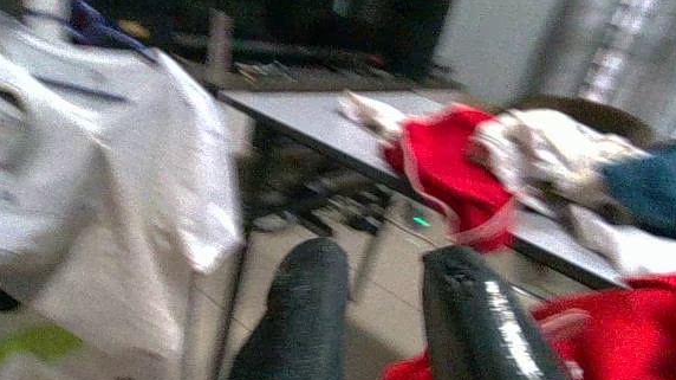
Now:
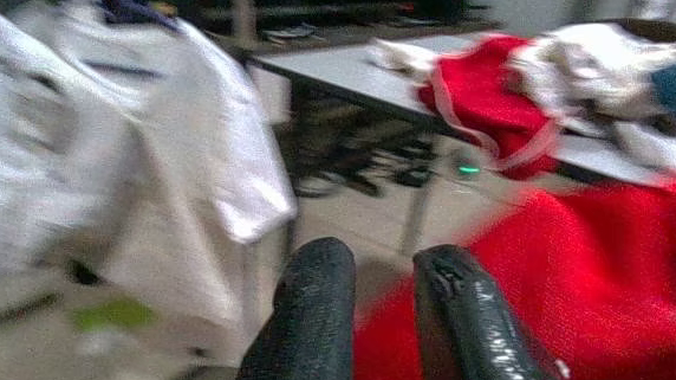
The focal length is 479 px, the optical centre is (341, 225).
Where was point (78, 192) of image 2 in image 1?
[28, 214]
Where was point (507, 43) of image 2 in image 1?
[475, 116]
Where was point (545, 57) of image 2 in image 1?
[510, 136]
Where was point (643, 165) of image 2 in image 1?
[592, 248]
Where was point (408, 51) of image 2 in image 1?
[377, 108]
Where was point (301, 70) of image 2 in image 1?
[272, 114]
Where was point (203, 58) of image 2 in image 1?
[177, 89]
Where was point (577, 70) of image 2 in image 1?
[538, 153]
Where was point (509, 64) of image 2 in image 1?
[476, 137]
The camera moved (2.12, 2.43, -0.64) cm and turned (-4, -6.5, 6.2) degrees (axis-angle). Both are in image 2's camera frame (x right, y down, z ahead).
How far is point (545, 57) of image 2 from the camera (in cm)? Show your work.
Same point in image 1: (510, 136)
Lens distortion: small
With the camera's turn undone = (510, 136) rotated by (4, 6.5, -6.2) degrees = (564, 74)
Parallax in x = 564 − 545 = 19 px
Pixels from centre = 564 − 341 = 223 px
Depth = (focal length × move right − pixels from centre × move ahead) ÷ parallax = (479 × 2.12 − 223 × (-0.64)) ÷ 19 = (1015.48 − (-142.72)) ÷ 19 = 1158.2 ÷ 19 = 61.0 cm
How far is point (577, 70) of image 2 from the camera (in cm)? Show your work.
Same point in image 1: (538, 153)
Lens distortion: small
With the camera's turn undone = (538, 153) rotated by (4, 6.5, -6.2) degrees = (597, 88)
Parallax in x = 597 − 577 = 20 px
Pixels from centre = 597 − 341 = 256 px
Depth = (focal length × move right − pixels from centre × move ahead) ÷ parallax = (479 × 2.12 − 256 × (-0.64)) ÷ 20 = (1015.48 − (-163.84)) ÷ 20 = 1179.32 ÷ 20 = 59.0 cm
